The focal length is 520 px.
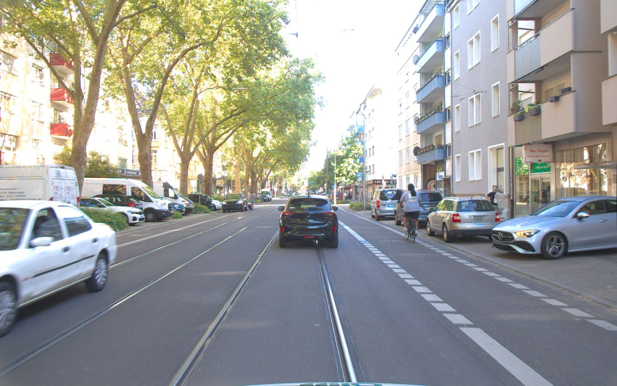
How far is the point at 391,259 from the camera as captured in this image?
41.6 ft

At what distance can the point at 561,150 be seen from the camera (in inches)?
897

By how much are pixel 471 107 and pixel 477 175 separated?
4444mm

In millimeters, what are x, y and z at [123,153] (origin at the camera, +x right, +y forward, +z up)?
(-22223, 60675, 4013)

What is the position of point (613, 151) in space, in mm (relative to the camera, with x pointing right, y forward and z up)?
(10773, 18602, 1312)

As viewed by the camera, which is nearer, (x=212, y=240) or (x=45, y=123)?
(x=212, y=240)

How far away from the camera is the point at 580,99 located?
18590 millimetres

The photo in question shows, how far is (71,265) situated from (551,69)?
20732 millimetres

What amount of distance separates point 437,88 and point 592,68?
898 inches

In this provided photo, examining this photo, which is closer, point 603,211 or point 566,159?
point 603,211

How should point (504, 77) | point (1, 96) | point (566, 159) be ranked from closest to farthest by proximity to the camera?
point (566, 159) → point (504, 77) → point (1, 96)

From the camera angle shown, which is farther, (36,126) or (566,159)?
(36,126)

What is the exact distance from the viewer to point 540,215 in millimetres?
13336

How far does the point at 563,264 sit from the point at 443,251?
3.65m

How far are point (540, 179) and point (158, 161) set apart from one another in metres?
63.2

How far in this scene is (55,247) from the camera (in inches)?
265

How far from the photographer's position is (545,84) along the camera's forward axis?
23880mm

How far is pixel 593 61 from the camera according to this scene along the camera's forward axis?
1863 centimetres

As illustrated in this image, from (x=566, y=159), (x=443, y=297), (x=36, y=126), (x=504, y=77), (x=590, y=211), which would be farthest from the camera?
(x=36, y=126)

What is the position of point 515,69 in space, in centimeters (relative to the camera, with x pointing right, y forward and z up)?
(911, 2346, 518)

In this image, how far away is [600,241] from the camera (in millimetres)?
12792

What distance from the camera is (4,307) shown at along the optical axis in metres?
5.59

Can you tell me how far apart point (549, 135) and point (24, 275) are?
63.2 ft
